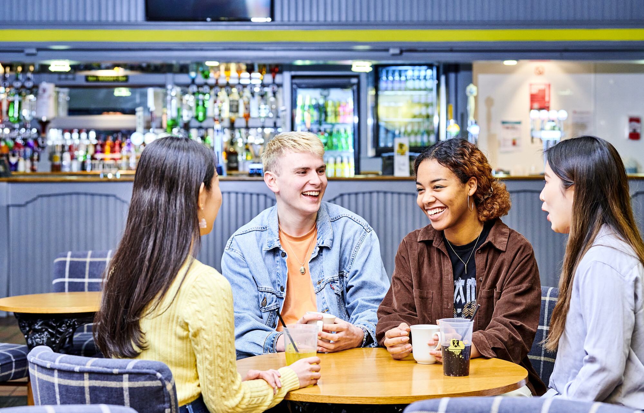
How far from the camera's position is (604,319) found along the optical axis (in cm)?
142

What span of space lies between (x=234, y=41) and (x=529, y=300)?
4.74m

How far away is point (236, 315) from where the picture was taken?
208 centimetres

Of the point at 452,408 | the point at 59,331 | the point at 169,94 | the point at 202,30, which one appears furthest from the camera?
the point at 169,94

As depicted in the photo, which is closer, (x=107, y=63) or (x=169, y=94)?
(x=107, y=63)

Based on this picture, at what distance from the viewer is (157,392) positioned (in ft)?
3.67

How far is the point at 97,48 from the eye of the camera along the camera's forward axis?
5.83 meters

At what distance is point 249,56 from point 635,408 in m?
5.05

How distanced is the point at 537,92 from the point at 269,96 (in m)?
3.47

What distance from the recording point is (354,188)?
16.4ft

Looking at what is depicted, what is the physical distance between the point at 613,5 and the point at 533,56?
41.6 inches

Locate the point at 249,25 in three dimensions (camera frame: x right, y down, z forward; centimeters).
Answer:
(-73, -181, 588)

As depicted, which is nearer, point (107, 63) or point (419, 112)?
point (107, 63)

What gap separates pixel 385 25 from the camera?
589 cm

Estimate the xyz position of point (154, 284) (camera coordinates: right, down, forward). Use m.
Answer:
(-0.39, 0.18, 1.35)

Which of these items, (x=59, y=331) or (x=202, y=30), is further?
(x=202, y=30)

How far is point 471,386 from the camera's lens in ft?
4.54

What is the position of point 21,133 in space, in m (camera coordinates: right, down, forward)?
(-3.79, -0.92, 7.40)

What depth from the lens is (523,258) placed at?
183 cm

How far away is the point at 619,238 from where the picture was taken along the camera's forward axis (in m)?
1.55

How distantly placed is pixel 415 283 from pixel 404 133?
5734 millimetres

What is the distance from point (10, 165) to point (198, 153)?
701cm

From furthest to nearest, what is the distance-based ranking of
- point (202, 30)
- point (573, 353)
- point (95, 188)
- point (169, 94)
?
point (169, 94)
point (202, 30)
point (95, 188)
point (573, 353)
